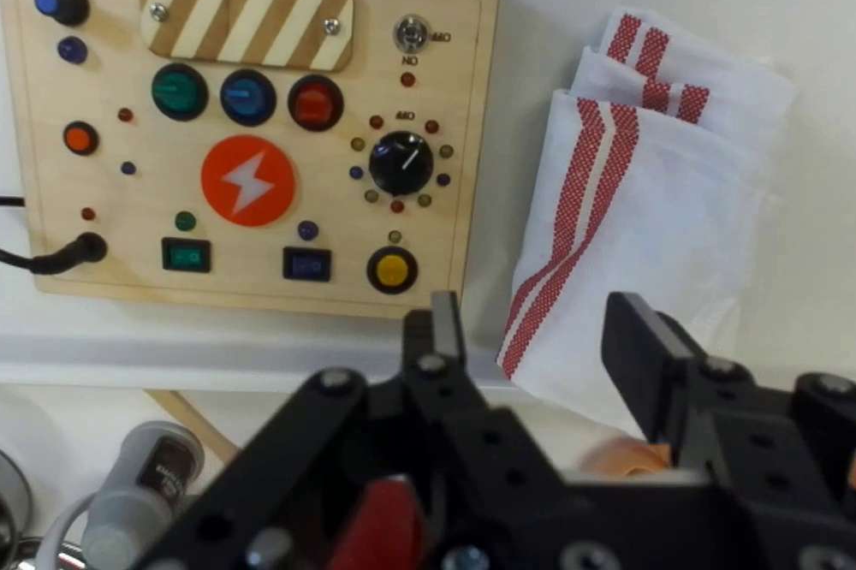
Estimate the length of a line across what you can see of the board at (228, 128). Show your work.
Real size ≈ 19.2 cm
Edges: (14, 110), (478, 151)
Apparent size = √((478 − 14)² + (151 − 110)²) = 466 px
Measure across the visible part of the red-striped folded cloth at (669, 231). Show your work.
Real size ≈ 8.9 cm
Edges: (532, 197), (753, 252)
Apparent size = √((753 − 532)² + (252 − 197)²) = 228 px
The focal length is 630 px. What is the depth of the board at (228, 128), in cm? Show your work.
Distance from the camera = focal length × real size ÷ apparent size = 630 × 19.2 ÷ 466 = 26.0 cm
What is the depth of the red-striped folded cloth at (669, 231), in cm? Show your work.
Distance from the camera = focal length × real size ÷ apparent size = 630 × 8.9 ÷ 228 = 24.6 cm
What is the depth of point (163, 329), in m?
0.320
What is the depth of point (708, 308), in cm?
24.5
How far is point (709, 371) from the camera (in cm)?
12.6
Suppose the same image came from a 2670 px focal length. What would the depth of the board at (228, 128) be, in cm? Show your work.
Distance from the camera = focal length × real size ÷ apparent size = 2670 × 19.2 ÷ 466 = 110.0 cm
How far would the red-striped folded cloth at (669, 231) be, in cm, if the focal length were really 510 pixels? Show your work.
Distance from the camera = focal length × real size ÷ apparent size = 510 × 8.9 ÷ 228 = 19.9 cm
